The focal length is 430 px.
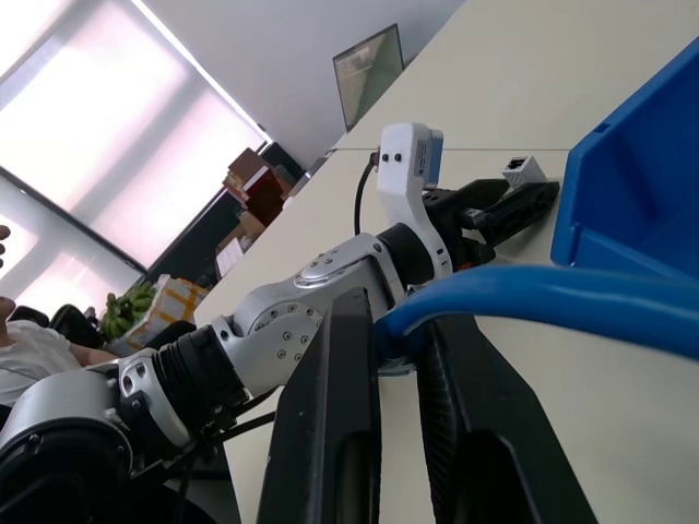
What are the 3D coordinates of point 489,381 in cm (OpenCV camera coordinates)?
(2.2, 1.8, 6.5)

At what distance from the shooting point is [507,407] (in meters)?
0.06

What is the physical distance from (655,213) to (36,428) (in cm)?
33.0

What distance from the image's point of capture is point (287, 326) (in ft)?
0.83

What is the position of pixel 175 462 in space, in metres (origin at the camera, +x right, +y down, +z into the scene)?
(-0.104, 0.123, 0.264)

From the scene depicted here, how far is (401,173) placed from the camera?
0.858 feet

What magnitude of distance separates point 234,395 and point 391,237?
0.14 metres

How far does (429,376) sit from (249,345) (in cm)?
19.3

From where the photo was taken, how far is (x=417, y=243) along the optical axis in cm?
27.1

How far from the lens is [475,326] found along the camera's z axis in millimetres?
75

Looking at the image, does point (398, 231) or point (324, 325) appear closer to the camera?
point (324, 325)

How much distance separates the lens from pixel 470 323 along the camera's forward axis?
7.6 centimetres

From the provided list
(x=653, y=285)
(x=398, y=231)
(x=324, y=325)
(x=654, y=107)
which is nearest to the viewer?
(x=653, y=285)

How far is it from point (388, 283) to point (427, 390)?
19.1 cm

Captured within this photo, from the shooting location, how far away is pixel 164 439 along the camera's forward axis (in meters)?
0.25

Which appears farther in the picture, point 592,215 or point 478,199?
point 478,199

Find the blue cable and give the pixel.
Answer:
(546,300)

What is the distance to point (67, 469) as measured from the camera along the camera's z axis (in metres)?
0.21
